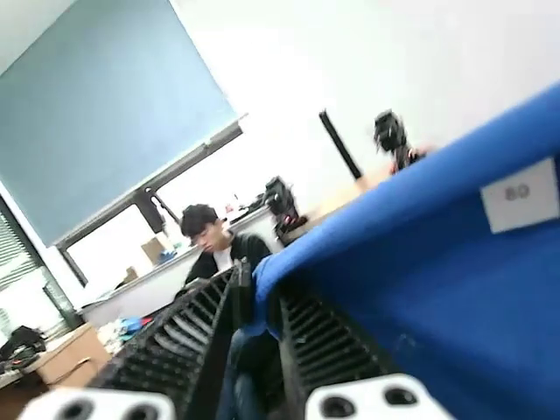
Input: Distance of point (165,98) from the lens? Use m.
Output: approximately 2.14 meters
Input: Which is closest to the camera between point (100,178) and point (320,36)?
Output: point (320,36)
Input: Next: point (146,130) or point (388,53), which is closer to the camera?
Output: point (388,53)
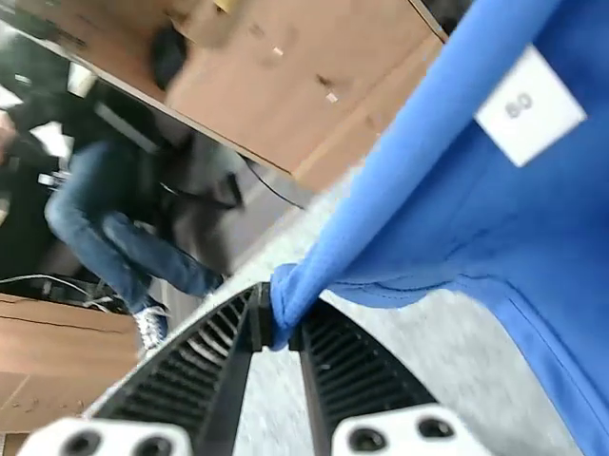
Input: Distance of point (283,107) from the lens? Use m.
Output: approximately 1.16 meters
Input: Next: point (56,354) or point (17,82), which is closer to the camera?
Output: point (17,82)
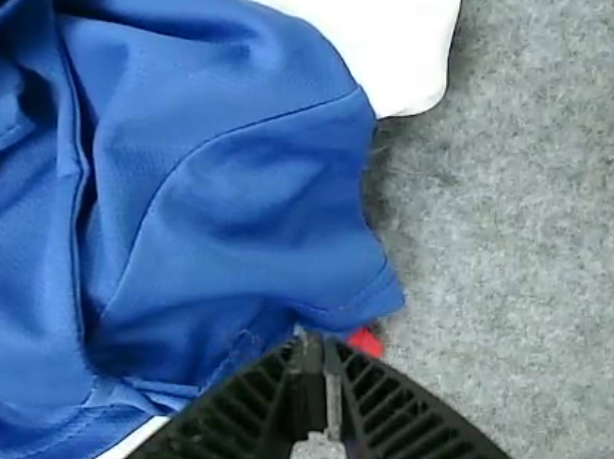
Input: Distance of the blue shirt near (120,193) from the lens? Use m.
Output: approximately 0.17 meters
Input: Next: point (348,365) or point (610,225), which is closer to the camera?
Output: point (348,365)
